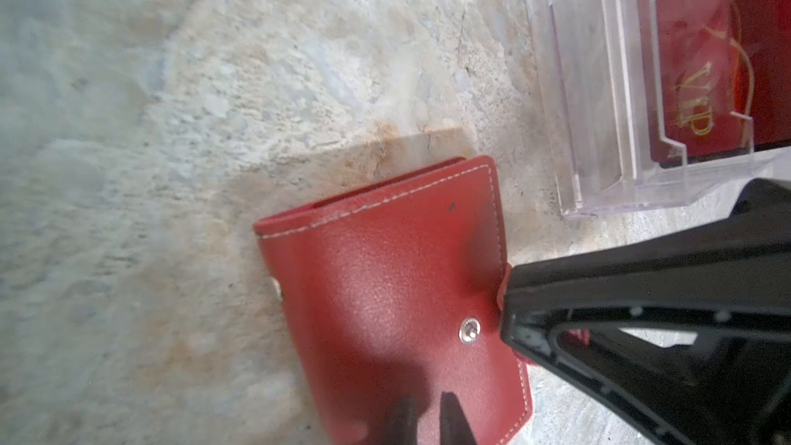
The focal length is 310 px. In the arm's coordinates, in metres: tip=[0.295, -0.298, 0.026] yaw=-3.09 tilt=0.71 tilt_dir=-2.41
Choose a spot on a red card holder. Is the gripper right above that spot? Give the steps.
Red card holder: at (386, 258)
Where the gripper would land: (408, 390)
Gap right in the picture ≈ -0.009 m
Gap up in the picture ≈ 0.043 m
Picture right, in the arm's axes = (cos(yaw), sin(yaw)) = (cos(-3.09), sin(-3.09)) = (-0.999, -0.052)
Picture up, in the arm's axes = (-sin(yaw), cos(yaw)) = (0.052, -0.999)
Move = gap right * picture right + gap up * picture up = -0.009 * (-0.999, -0.052) + 0.043 * (0.052, -0.999) = (0.011, -0.042) m
New position = tip + move = (0.295, -0.298) + (0.011, -0.042) = (0.306, -0.340) m
Length of the move = sqrt(0.011^2 + (-0.042)^2) = 0.043 m
Lined up (within 0.02 m)? 0.043 >= 0.02, so no
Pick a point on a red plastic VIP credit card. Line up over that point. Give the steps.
Red plastic VIP credit card: at (722, 18)
Where the gripper would land: (408, 390)
Gap right in the picture ≈ 0.121 m
Gap up in the picture ≈ 0.130 m
Picture right, in the arm's axes = (cos(yaw), sin(yaw)) = (cos(-3.09), sin(-3.09)) = (-0.999, -0.052)
Picture up, in the arm's axes = (-sin(yaw), cos(yaw)) = (0.052, -0.999)
Move = gap right * picture right + gap up * picture up = 0.121 * (-0.999, -0.052) + 0.130 * (0.052, -0.999) = (-0.114, -0.136) m
New position = tip + move = (0.295, -0.298) + (-0.114, -0.136) = (0.181, -0.434) m
Length of the move = sqrt((-0.114)^2 + (-0.136)^2) = 0.177 m
Lined up to begin with (within 0.02 m)? 0.177 >= 0.02, so no
